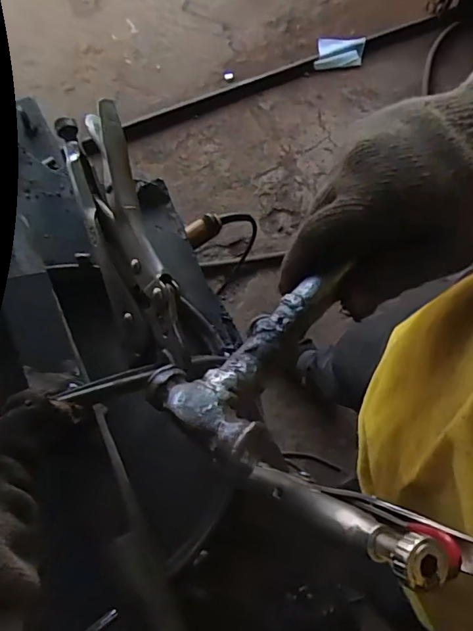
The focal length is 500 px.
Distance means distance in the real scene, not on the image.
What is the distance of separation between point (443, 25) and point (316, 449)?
1.299 meters

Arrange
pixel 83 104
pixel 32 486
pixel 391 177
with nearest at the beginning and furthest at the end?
pixel 32 486 < pixel 391 177 < pixel 83 104

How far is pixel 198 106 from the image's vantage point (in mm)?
1356

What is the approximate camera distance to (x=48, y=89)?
140.4cm

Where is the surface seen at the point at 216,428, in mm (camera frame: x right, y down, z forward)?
(-9, 48, 212)

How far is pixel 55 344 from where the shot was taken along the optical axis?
26.0 cm

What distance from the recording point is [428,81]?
150.8 cm

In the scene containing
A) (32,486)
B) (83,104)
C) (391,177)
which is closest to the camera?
(32,486)

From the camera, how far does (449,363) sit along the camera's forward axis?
0.815 ft

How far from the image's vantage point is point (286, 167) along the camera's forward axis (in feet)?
4.444

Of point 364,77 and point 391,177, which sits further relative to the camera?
point 364,77

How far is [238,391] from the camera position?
0.226 meters

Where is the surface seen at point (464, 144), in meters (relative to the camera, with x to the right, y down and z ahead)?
(0.108, -0.081, 0.235)

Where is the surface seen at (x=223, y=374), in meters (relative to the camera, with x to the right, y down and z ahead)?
(-0.006, 0.027, 0.229)

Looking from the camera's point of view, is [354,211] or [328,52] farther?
[328,52]

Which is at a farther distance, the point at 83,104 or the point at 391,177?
the point at 83,104

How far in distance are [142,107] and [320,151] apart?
0.503m

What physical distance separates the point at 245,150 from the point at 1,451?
1.257 m

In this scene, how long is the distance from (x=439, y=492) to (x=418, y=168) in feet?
0.498

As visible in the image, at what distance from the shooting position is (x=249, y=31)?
4.837ft

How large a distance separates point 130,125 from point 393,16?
3.041 ft

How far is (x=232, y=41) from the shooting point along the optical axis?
4.795 feet

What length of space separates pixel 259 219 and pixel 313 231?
1080 mm
